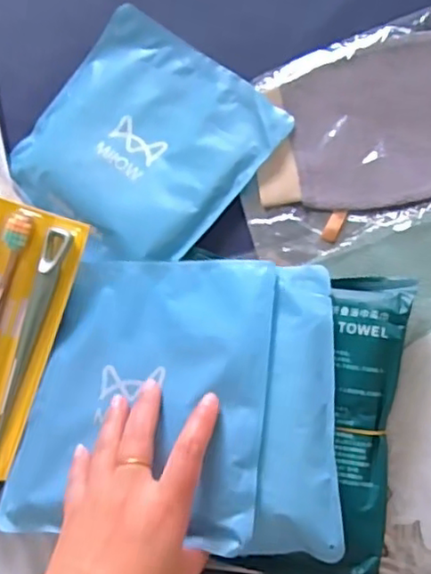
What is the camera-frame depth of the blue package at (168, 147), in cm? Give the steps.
Edges: (239, 76), (109, 251)
True size across the view ~ 16.8 cm
Apparent size = sqrt((239 - 109)**2 + (251 - 76)**2) = 218 px
Focal length ~ 610 px
Distance = focal length * true size / apparent size = 610 * 16.8 / 218 = 47.0 cm
